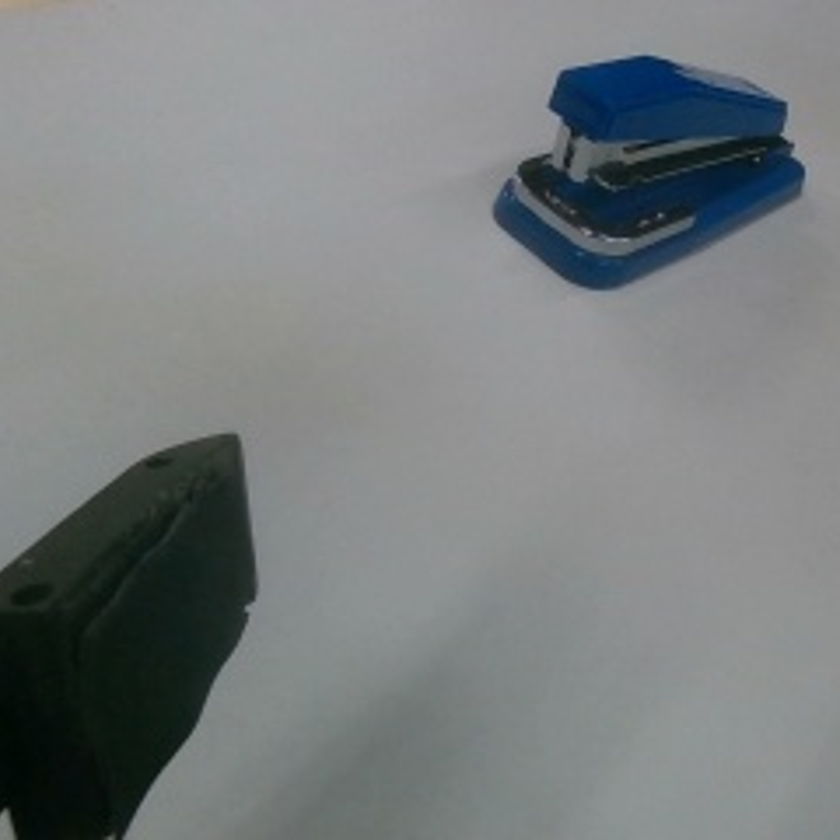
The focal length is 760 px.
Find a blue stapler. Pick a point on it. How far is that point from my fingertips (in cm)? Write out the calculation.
Where the fingertips would meet: at (565, 470), depth ≈ 11.4 cm
Blue stapler: at (666, 166), depth ≈ 25.9 cm
Forward = object depth − fingertip depth = 25.9 − 11.4 = 14.5 cm
Right of the fingertips ≈ 4.7 cm
Down from the fingertips ≈ -9.4 cm
Total distance = √(forward² + right² + down²) = √(14.5² + 4.7² + (-9.4)²) = 17.9 cm
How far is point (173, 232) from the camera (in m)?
0.235
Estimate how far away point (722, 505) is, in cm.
19.7
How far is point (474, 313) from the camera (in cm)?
23.2
